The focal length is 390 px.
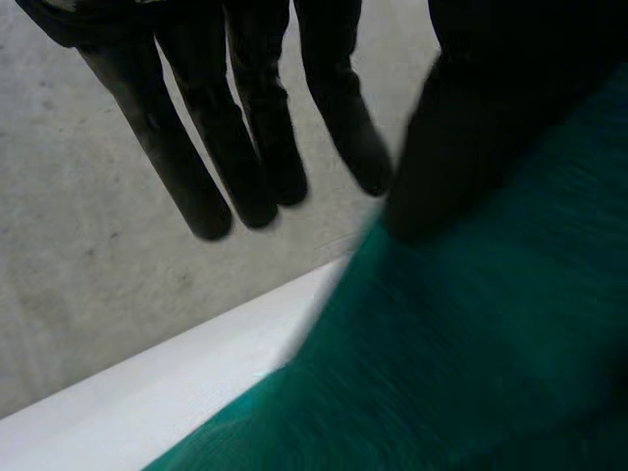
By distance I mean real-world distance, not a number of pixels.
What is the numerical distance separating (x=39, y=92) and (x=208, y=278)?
13.33 inches

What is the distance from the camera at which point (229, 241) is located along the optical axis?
0.66 metres

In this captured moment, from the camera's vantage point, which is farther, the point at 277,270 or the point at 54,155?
the point at 277,270

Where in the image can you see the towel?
(471, 373)

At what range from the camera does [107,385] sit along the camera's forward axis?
42.4cm

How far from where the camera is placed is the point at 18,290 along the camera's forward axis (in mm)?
449

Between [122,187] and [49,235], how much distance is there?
4.50 inches

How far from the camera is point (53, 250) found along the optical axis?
479 mm

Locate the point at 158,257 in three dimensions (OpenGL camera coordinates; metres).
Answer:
(-0.232, -0.028, -0.570)

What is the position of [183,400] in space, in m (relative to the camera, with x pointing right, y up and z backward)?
(-0.107, -0.133, -0.313)

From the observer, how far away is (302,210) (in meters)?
0.80

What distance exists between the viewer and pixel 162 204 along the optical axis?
58.8 cm

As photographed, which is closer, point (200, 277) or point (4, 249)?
point (4, 249)

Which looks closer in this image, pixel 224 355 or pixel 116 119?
pixel 224 355

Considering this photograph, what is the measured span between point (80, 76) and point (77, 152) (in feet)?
0.37

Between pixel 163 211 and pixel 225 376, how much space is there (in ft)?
1.08

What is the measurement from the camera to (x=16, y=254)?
45.2cm

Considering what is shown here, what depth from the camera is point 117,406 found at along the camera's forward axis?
348 millimetres
